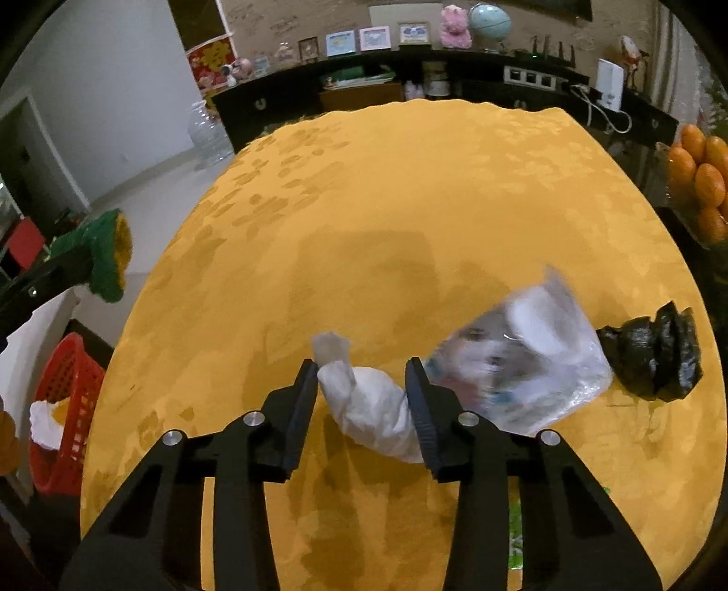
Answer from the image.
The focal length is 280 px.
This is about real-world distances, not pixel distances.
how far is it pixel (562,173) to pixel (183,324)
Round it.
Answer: It comes to 38 centimetres.
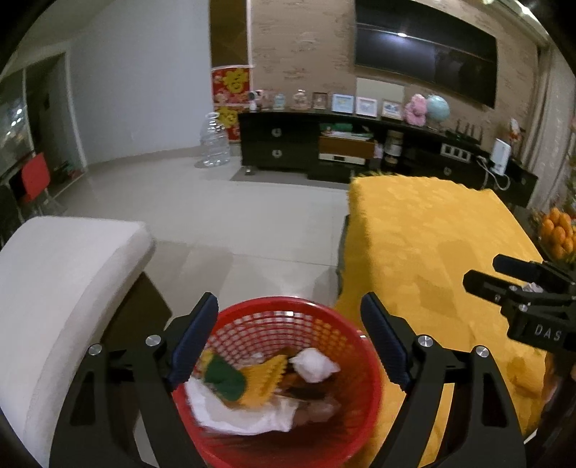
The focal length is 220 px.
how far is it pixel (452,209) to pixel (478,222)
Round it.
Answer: It comes to 8 centimetres.
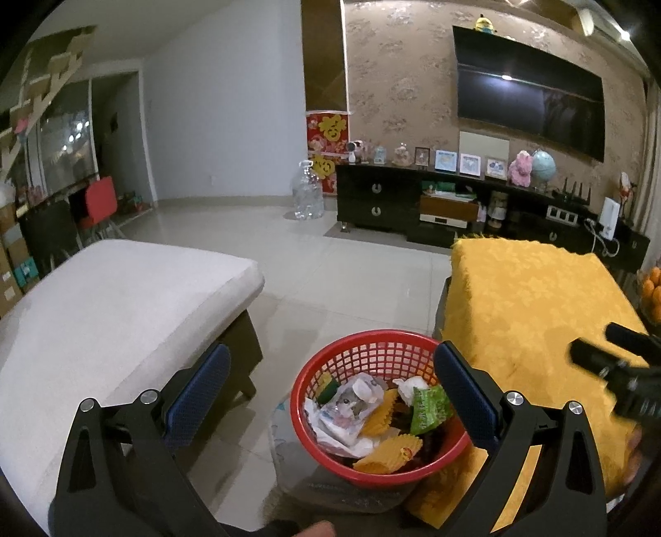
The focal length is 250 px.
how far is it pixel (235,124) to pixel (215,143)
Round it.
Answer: It comes to 34 centimetres.
